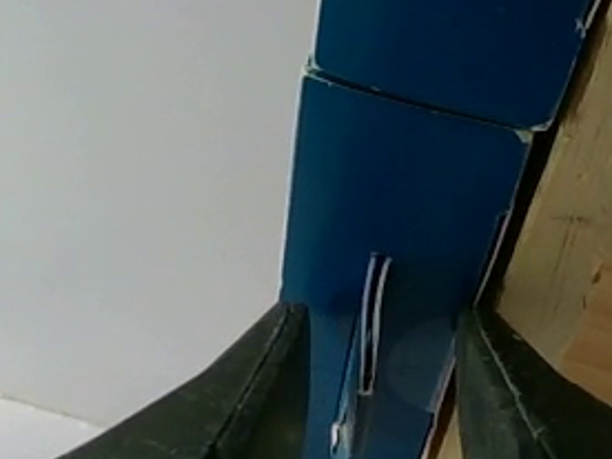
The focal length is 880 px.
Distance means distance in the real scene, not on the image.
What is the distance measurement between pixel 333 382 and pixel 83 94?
41.6 cm

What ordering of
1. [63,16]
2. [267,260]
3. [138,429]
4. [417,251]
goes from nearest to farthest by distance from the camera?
1. [138,429]
2. [417,251]
3. [63,16]
4. [267,260]

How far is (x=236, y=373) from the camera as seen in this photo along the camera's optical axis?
11.2 centimetres

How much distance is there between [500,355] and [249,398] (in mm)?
34

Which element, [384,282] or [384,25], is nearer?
[384,25]

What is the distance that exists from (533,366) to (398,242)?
34 mm

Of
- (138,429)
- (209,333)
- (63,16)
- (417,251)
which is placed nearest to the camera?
(138,429)

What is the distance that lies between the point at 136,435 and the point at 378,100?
0.178ft

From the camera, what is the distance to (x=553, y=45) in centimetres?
10.6

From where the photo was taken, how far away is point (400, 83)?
116 mm

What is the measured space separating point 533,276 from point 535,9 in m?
0.048

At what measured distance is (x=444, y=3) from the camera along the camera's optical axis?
0.349 feet

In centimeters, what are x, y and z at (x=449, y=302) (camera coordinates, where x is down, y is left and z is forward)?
(1.2, -2.4, 14.2)

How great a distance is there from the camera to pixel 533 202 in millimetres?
127

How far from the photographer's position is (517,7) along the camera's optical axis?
10.4 cm

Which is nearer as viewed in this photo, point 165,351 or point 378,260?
point 378,260

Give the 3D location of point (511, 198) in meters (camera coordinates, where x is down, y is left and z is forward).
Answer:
(-0.005, -0.030, 0.124)

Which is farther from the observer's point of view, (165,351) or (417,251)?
(165,351)

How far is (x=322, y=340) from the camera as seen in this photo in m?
0.155

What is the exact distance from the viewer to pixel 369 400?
0.521 ft

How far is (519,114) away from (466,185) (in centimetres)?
1.5

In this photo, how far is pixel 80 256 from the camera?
0.644m

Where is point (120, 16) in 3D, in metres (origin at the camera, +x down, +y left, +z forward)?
(-0.119, 0.102, 0.492)
